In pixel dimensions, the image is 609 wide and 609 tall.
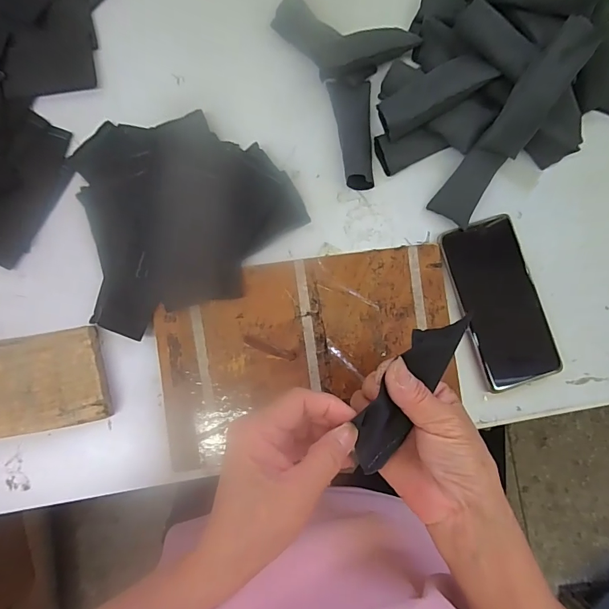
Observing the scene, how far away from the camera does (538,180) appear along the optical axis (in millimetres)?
412

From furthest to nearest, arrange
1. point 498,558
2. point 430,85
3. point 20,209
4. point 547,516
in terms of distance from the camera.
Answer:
point 547,516 → point 20,209 → point 430,85 → point 498,558

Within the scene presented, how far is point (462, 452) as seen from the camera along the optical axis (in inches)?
9.21

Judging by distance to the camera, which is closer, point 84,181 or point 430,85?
point 430,85

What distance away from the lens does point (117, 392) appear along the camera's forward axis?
0.392m

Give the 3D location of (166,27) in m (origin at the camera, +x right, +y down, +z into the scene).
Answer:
(-0.133, -0.269, 0.434)

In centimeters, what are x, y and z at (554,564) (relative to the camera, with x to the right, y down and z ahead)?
(71.8, 74.6, 107.0)

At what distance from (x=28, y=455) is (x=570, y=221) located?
572 mm

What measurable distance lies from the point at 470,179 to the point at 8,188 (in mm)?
436

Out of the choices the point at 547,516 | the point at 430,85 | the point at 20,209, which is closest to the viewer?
the point at 430,85

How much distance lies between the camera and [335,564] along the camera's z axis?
289 mm

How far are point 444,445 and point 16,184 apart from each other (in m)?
0.442

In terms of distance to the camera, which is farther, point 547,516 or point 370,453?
point 547,516

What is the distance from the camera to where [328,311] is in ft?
1.261

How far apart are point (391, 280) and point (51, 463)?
361 mm

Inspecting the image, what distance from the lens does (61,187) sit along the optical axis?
0.414m

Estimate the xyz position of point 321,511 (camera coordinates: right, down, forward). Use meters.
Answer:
(0.015, 0.175, 0.332)

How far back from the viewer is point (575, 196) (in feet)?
1.335

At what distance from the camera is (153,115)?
422 mm

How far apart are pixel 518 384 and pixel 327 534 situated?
0.226 metres

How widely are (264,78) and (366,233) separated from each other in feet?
0.592

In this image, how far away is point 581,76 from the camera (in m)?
0.377
